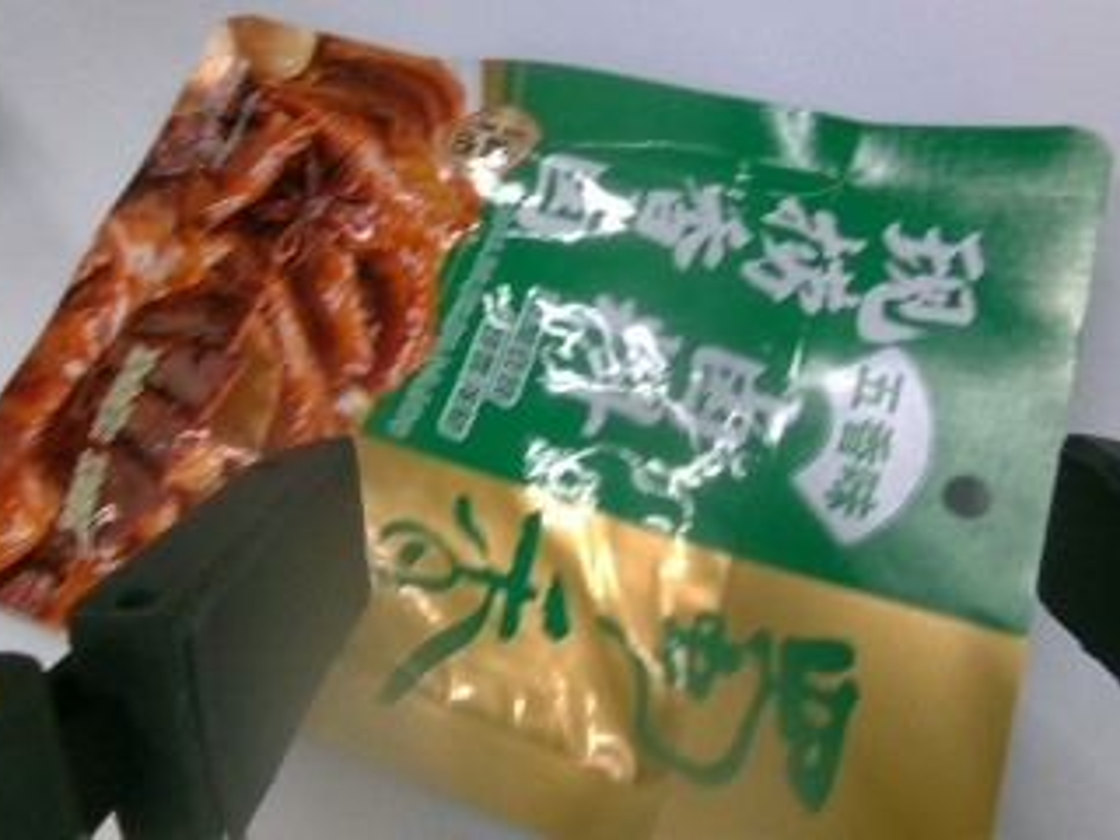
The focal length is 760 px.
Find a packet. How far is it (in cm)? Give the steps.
Position in the image: (680, 348)
Edges: (446, 789), (545, 64)
Size in pixels = sqrt((545 - 446)^2 + (789 - 64)^2) = 732 px
Physical size: about 16.4 cm
Distance from the camera = focal length * physical size / size in pixels = 760 * 16.4 / 732 = 17.0 cm
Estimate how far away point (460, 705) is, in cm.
14.4
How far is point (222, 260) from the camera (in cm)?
18.0
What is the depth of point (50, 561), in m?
0.165
